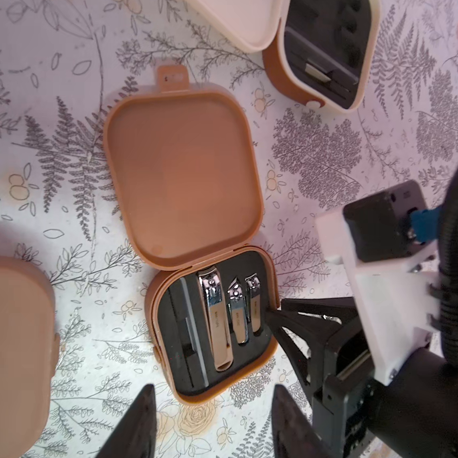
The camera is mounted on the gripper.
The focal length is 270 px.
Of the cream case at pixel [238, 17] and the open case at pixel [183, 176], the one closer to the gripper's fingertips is the open case.
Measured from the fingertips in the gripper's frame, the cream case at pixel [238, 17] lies 0.013 m right, 0.130 m up and 0.150 m forward.
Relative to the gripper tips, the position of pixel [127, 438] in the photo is lower.
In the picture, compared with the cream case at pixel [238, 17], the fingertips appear lower.
